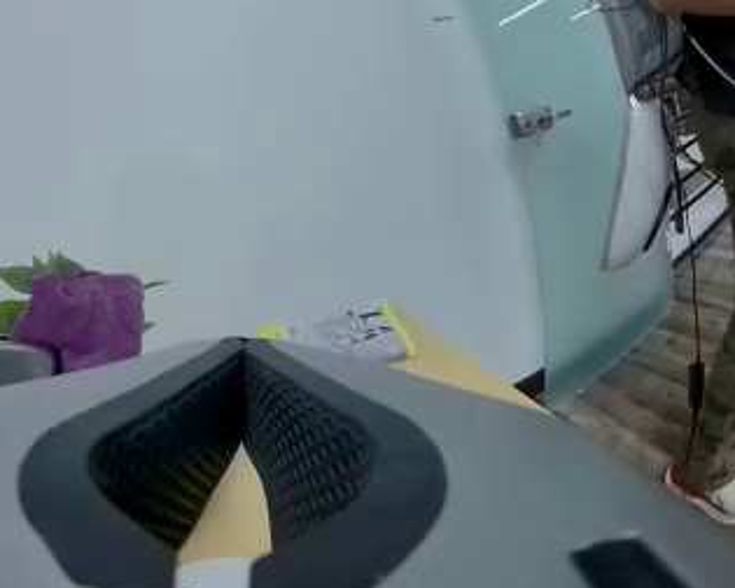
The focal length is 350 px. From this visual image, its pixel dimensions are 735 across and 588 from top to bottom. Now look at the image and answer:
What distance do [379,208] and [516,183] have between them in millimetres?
517

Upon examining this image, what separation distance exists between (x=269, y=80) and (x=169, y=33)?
13.15 inches

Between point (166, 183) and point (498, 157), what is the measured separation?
1056 millimetres

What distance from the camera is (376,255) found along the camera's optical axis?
1.087 metres

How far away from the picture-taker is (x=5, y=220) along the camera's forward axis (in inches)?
26.52

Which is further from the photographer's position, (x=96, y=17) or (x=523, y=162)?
(x=523, y=162)

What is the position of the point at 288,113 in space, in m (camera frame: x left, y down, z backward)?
(0.204, -0.497, -0.879)

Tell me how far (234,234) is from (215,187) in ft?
0.467

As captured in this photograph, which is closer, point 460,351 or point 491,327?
point 460,351

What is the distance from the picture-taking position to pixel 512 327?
53.13 inches

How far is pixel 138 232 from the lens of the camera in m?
0.829

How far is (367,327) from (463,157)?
0.713 metres

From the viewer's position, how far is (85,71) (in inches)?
24.83

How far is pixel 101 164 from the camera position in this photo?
73.5 centimetres

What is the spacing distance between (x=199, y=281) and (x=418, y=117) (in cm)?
82.1

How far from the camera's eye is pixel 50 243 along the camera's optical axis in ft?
2.448

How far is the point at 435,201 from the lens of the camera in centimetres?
110.8

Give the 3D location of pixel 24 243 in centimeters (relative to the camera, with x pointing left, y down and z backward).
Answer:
(97.0, -7.0, -71.6)

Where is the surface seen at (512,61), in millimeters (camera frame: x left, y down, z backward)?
(-547, -736, -1058)

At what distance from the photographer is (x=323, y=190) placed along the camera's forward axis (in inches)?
38.42

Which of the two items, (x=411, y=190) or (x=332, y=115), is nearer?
(x=332, y=115)
